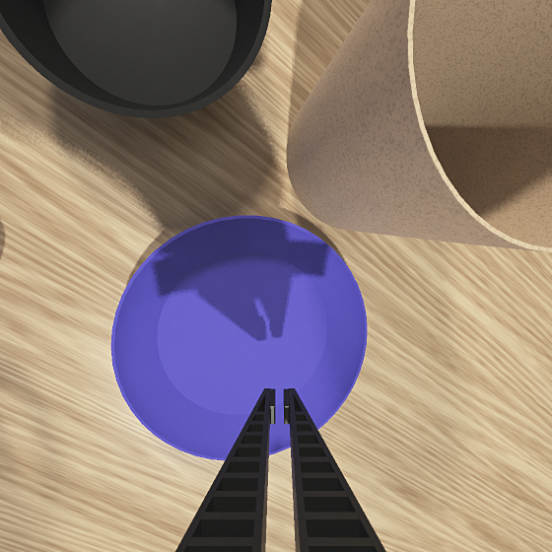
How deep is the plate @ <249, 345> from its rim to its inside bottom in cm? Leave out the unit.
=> 1.5
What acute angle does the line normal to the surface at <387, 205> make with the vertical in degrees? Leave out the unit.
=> 88
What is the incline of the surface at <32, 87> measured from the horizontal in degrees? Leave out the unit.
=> 0
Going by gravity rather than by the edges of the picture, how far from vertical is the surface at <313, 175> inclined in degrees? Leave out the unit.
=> 2
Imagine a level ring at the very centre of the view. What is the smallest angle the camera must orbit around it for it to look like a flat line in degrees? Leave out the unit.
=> 75
